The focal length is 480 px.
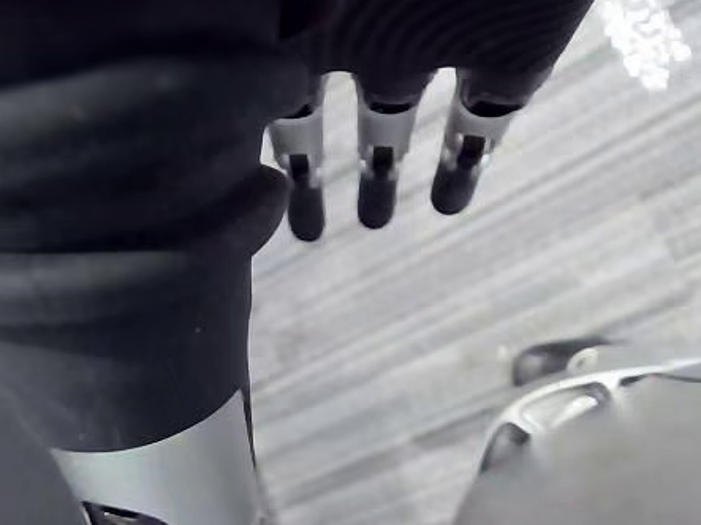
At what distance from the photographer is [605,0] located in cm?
58.9

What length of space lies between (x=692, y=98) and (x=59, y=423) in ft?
2.183

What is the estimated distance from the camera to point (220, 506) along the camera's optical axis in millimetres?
73

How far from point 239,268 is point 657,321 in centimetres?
57.7

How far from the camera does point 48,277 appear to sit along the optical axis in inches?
2.00

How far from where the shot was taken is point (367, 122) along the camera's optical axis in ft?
0.497

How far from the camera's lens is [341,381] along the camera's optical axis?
25.15 inches

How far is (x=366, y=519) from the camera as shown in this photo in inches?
23.57

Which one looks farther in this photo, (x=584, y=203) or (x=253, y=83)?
(x=584, y=203)

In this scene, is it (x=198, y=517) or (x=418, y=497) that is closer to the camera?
(x=198, y=517)

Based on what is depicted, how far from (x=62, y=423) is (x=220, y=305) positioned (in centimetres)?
2.5

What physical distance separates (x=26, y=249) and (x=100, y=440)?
1.05 inches

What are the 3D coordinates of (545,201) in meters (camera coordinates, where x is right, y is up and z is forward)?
(0.233, 0.073, 0.580)

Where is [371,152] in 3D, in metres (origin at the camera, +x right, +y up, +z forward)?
(0.007, 0.037, 0.164)

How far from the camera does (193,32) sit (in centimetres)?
4.6

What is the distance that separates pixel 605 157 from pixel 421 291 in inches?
10.36

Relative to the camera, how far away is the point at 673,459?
0.522 ft

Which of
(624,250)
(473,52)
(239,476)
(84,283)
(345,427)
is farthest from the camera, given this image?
(345,427)

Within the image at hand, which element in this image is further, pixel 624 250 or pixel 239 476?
pixel 624 250

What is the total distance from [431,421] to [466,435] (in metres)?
0.045

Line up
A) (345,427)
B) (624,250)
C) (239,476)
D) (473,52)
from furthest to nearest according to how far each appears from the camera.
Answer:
1. (345,427)
2. (624,250)
3. (473,52)
4. (239,476)

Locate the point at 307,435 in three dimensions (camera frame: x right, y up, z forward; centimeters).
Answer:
(-5.9, -23.7, 64.4)

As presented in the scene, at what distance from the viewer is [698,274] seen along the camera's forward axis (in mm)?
511
